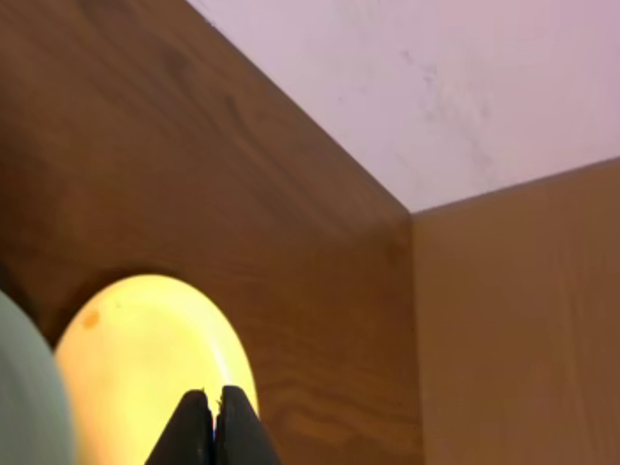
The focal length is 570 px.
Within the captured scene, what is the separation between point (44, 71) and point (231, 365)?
253 millimetres

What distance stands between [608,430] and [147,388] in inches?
18.69

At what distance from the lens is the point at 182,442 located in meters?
0.07

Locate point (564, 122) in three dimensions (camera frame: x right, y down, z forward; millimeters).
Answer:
(278, -123, 695)

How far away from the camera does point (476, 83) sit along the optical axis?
2.113 feet

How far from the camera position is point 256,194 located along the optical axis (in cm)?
53.9

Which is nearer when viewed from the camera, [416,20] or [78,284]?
[78,284]

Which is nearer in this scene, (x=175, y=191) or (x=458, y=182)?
(x=175, y=191)

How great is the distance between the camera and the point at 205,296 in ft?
1.40

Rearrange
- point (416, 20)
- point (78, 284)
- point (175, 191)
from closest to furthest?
1. point (78, 284)
2. point (175, 191)
3. point (416, 20)

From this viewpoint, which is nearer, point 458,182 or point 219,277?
point 219,277

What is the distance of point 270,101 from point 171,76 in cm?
14.7

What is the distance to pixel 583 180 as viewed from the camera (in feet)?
2.42

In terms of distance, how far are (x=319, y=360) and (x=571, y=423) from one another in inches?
10.80

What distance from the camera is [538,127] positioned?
0.70 m

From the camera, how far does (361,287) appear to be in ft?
2.19

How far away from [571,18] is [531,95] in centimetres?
9.6

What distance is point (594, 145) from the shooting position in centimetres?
72.9

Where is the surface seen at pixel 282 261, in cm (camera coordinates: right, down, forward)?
(-2.8, 2.7, 54.8)

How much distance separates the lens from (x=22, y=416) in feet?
0.88

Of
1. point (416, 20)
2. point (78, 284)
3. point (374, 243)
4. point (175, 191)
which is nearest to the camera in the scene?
point (78, 284)

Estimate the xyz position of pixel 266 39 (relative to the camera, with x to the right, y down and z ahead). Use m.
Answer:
(-0.045, -0.197, 0.584)

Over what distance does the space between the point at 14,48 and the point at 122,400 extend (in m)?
0.24
